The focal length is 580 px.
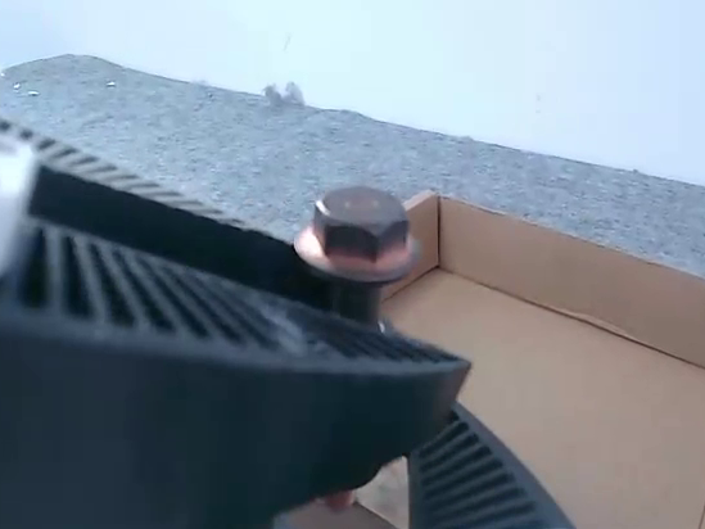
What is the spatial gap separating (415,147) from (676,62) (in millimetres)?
172

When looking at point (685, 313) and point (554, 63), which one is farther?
point (554, 63)

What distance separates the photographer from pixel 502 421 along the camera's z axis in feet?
0.661

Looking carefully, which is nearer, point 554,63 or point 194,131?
point 554,63

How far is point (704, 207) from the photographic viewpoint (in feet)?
1.097

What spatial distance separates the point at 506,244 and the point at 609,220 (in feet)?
0.337

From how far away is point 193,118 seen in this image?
0.470 metres

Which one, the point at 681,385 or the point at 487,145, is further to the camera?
the point at 487,145

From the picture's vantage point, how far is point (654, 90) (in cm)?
34.8

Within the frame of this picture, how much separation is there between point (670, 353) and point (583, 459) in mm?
71

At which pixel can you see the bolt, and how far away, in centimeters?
[356, 235], 8.7 centimeters

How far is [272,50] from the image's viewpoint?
0.490 m

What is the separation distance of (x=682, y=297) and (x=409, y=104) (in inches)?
10.94

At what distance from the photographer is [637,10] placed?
0.334 metres

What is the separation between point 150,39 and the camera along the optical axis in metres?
0.560

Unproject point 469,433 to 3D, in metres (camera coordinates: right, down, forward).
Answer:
(0.019, 0.027, 0.093)

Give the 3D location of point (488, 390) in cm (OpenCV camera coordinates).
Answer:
(5.1, 4.7, 21.4)

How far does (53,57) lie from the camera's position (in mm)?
648
